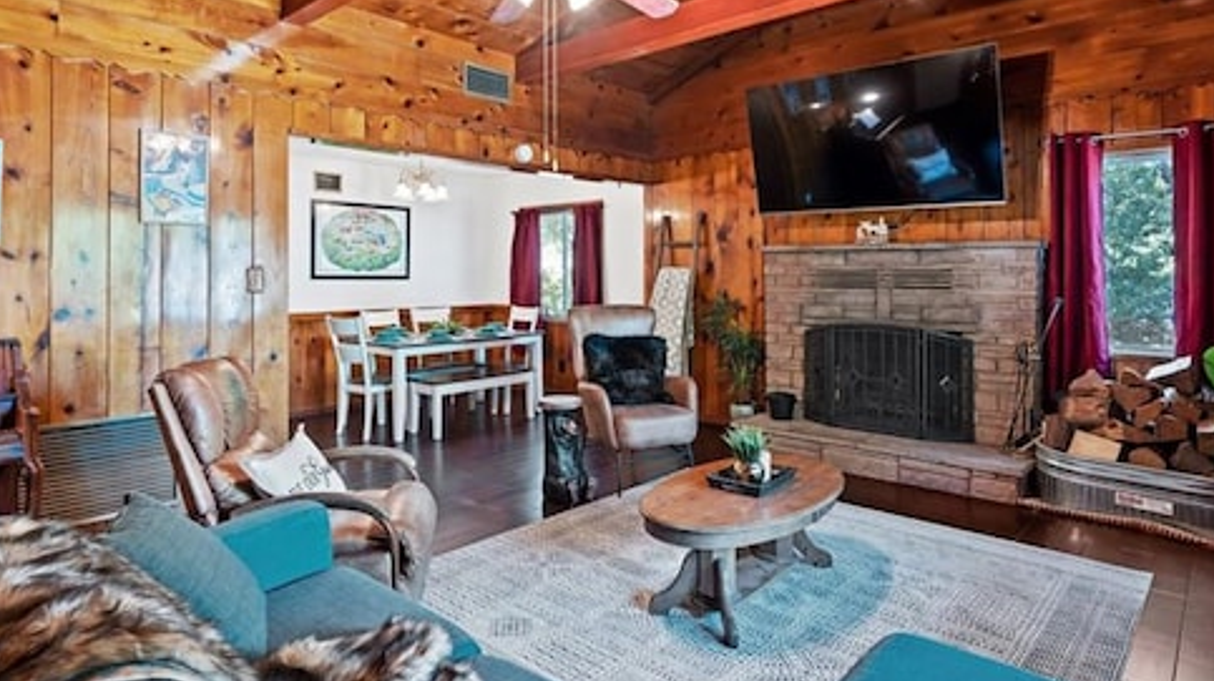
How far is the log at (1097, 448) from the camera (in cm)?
386.7
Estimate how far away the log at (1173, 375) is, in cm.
388.5
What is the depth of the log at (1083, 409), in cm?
401.6
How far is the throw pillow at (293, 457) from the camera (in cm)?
252.0
